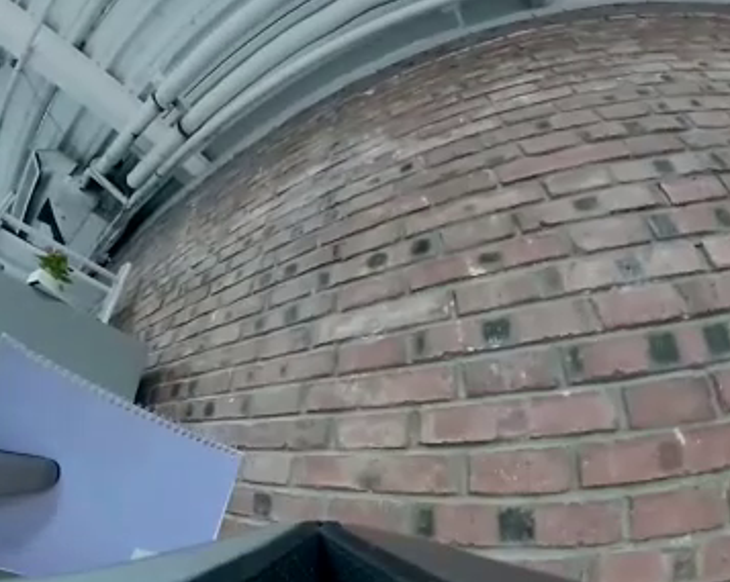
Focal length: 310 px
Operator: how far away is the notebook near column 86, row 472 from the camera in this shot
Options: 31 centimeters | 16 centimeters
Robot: 16 centimeters
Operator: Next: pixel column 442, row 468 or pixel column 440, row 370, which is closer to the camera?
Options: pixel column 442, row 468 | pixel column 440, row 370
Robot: pixel column 442, row 468
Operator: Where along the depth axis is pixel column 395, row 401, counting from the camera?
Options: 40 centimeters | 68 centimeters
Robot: 40 centimeters
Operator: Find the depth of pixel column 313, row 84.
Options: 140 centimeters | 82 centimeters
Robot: 140 centimeters
